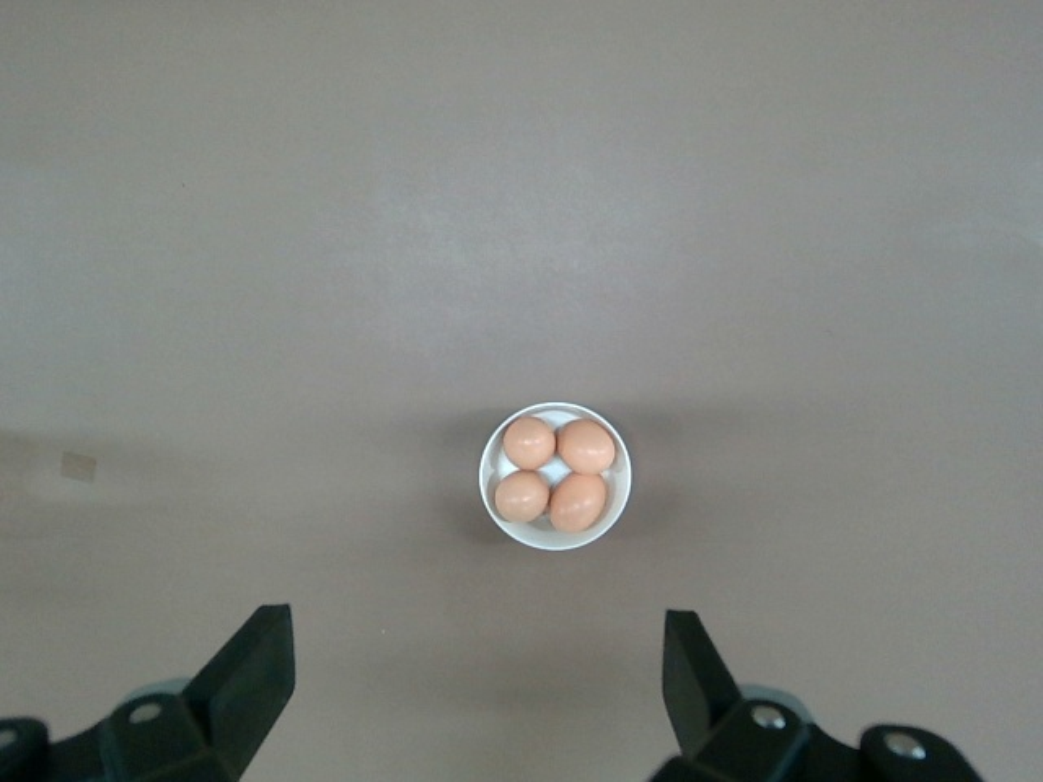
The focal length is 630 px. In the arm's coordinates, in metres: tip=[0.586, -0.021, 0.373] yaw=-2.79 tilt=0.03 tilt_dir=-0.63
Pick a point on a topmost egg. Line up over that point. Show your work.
Topmost egg: pixel (530, 435)
Where the gripper would land: (515, 433)
Offset right in the picture ~ 0.011 m
Offset up in the picture ~ -0.002 m
Picture right, in the arm's axes = (cos(yaw), sin(yaw)) = (cos(-2.79), sin(-2.79)) = (-0.939, -0.344)
Picture up, in the arm's axes = (-sin(yaw), cos(yaw)) = (0.344, -0.939)
Move = offset right * picture right + offset up * picture up = 0.011 * (-0.939, -0.344) + (-0.002) * (0.344, -0.939) = (-0.011, -0.002) m
Target = tip + move = (0.586, -0.021) + (-0.011, -0.002) = (0.575, -0.023) m
Distance to move = sqrt((-0.011)**2 + (-0.002)**2) = 0.011 m
Lined up to begin with (within 0.02 m)? 0.011 < 0.02, so yes
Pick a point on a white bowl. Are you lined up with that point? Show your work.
White bowl: pixel (538, 533)
Where the gripper would land: (515, 433)
Offset right in the picture ~ 0.016 m
Offset up in the picture ~ -0.086 m
Picture right, in the arm's axes = (cos(yaw), sin(yaw)) = (cos(-2.79), sin(-2.79)) = (-0.939, -0.344)
Picture up, in the arm's axes = (-sin(yaw), cos(yaw)) = (0.344, -0.939)
Move = offset right * picture right + offset up * picture up = 0.016 * (-0.939, -0.344) + (-0.086) * (0.344, -0.939) = (-0.045, 0.075) m
Target = tip + move = (0.586, -0.021) + (-0.045, 0.075) = (0.541, 0.054) m
Distance to move = sqrt((-0.045)**2 + 0.075**2) = 0.087 m
Lined up (within 0.02 m)? 0.087 >= 0.02, so no
